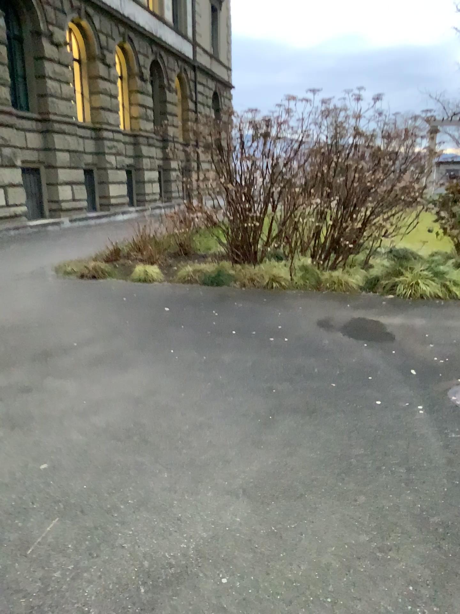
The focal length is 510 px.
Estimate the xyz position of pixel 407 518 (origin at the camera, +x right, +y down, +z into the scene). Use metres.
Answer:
(0.83, 1.01, 2.36)

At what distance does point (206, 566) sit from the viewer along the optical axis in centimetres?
204

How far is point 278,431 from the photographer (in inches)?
125

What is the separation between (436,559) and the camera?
2.11 m

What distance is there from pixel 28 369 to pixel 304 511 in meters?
2.59

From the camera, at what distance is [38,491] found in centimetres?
249

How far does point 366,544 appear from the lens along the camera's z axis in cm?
219

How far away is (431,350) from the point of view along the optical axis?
4.61 meters

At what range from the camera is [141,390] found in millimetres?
3701

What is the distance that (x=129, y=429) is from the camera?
3.13 meters

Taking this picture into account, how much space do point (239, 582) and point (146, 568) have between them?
0.38 meters

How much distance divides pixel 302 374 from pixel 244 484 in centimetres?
162

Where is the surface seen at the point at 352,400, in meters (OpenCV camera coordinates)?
(0.88, 0.72, 3.63)

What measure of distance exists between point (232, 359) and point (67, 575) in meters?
2.55

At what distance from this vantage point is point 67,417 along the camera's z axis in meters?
3.26

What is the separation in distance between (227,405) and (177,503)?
3.76 ft

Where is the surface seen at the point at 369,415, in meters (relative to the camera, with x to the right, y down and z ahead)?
(0.94, 0.77, 3.40)

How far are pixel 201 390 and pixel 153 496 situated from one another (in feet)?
4.31
